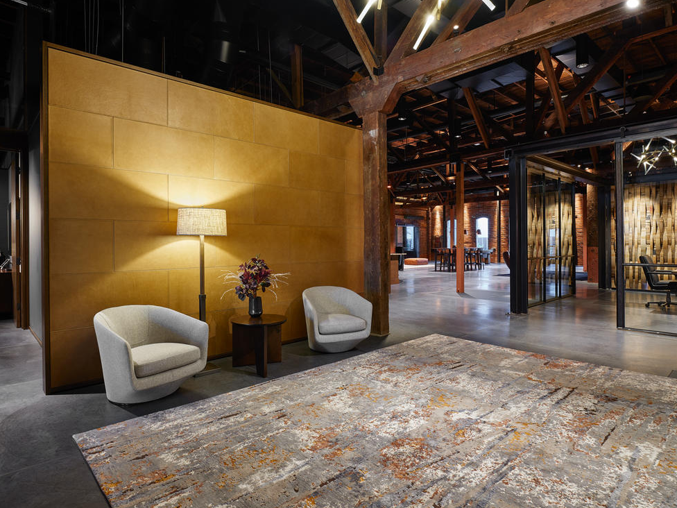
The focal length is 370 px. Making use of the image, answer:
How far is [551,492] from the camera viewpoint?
1958 mm

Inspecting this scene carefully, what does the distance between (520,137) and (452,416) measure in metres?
6.28

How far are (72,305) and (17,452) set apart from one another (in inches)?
53.9

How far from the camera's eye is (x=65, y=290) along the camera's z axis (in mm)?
3437

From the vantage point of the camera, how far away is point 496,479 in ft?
6.79

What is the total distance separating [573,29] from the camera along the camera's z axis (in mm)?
3688

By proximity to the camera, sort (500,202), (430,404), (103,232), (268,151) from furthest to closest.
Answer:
(500,202) → (268,151) → (103,232) → (430,404)

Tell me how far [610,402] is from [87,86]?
5.41 metres

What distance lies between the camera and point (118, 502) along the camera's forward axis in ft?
6.36

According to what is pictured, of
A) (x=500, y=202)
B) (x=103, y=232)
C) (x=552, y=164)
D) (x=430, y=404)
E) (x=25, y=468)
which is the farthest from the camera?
(x=500, y=202)

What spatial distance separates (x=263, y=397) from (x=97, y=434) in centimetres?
120

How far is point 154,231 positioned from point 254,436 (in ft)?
8.00

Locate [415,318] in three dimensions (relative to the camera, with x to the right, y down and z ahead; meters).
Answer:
(1.38, 1.15, 6.74)

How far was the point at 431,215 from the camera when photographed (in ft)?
83.7

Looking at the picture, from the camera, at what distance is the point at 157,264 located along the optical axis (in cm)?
398

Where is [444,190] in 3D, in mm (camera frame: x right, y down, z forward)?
(4554, -2740, 16010)

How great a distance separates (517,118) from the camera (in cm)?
1094

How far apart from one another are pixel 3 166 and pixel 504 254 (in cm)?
1391

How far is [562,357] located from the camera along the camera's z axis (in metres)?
4.36

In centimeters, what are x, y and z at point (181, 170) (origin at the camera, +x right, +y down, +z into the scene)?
(-174, -93, 413)

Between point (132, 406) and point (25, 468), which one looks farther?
point (132, 406)

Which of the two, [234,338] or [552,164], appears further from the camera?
[552,164]
